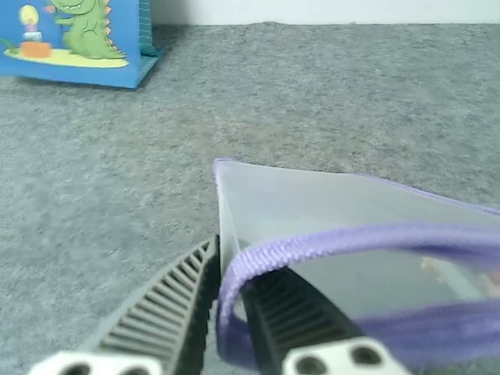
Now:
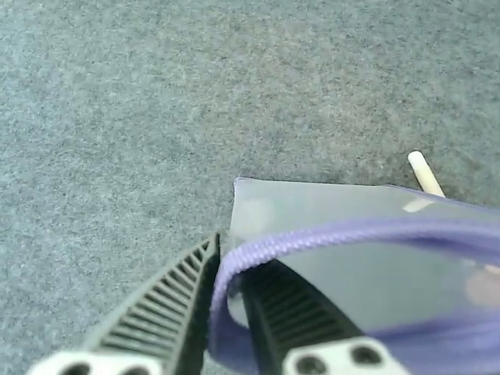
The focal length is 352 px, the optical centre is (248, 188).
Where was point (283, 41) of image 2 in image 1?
[229, 124]
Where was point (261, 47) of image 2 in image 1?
[209, 132]
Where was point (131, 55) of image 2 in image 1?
[83, 160]
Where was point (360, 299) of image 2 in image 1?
hidden
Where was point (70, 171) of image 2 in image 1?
[12, 281]
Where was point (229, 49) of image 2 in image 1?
[179, 139]
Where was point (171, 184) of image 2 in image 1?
[124, 275]
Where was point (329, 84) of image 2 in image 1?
[279, 152]
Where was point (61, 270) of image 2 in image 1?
out of view
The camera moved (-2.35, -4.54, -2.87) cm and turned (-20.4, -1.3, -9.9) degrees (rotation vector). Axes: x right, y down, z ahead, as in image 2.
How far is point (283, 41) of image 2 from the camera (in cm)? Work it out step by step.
Match in image 1: (229, 124)
Lens distortion: small
With the camera's turn undone = (229, 124) rotated by (20.4, 1.3, 9.9) degrees = (260, -22)
Shift in y = -22 - 41 = -63 px
Pixels from centre = -22 - 188 = -210 px
Depth = (focal length * move down - pixels from centre * move ahead) / shift = (352 * (-4.54) - (-210) * (-2.87)) / (-63) = (-1598.08 - 602.7) / (-63) = -2200.78 / (-63) = 34.9 cm
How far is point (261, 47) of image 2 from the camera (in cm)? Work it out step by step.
Match in image 1: (209, 132)
Lens distortion: small
With the camera's turn undone = (209, 132) rotated by (20.4, 1.3, 9.9) degrees = (236, -16)
Shift in y = -16 - 47 = -63 px
Pixels from centre = -16 - 188 = -204 px
Depth = (focal length * move down - pixels from centre * move ahead) / shift = (352 * (-4.54) - (-204) * (-2.87)) / (-63) = (-1598.08 - 585.48) / (-63) = -2183.56 / (-63) = 34.7 cm
